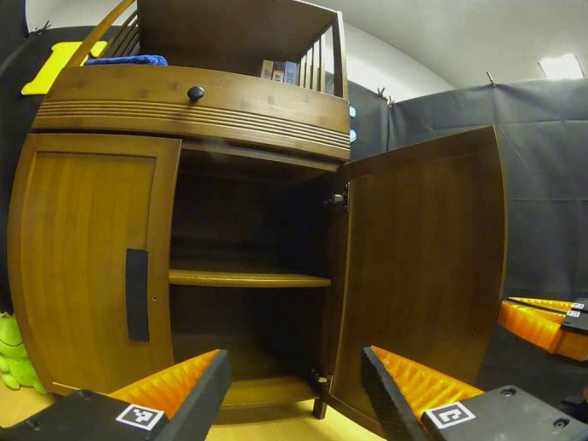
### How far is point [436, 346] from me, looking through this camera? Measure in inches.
About 10.3 inches

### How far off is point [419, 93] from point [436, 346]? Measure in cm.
About 222.0 centimetres

